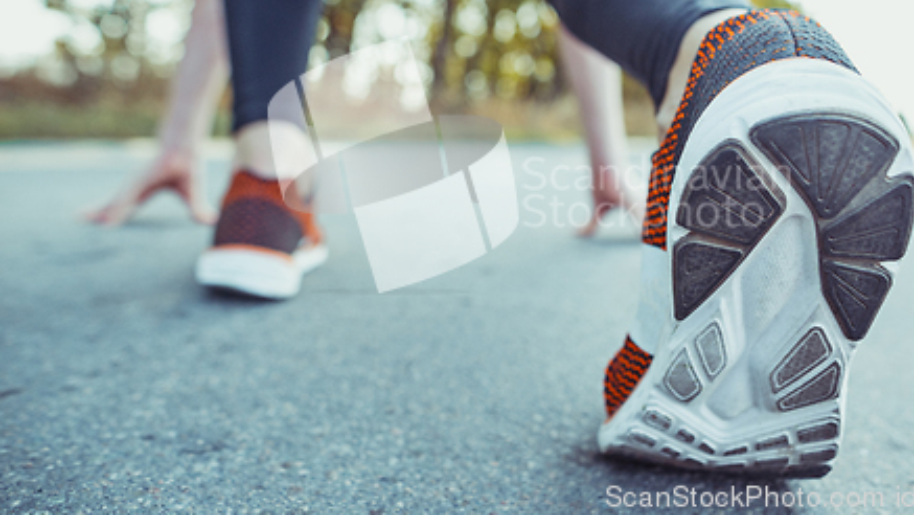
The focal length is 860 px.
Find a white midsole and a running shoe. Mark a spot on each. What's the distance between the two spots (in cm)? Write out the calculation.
White midsole: at (762, 277), depth ≈ 39.7 cm
Running shoe: at (762, 254), depth ≈ 39.6 cm
Offset across the image ≈ 1.1 cm
Depth offset = 39.7 - 39.6 = 0.1 cm
Distance = √(offset across the image² + depth offset²) = √(1.1² + 0.1²) = 1.1 cm
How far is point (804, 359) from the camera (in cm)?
39.7
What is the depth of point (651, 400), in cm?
41.4
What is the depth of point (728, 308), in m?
0.401
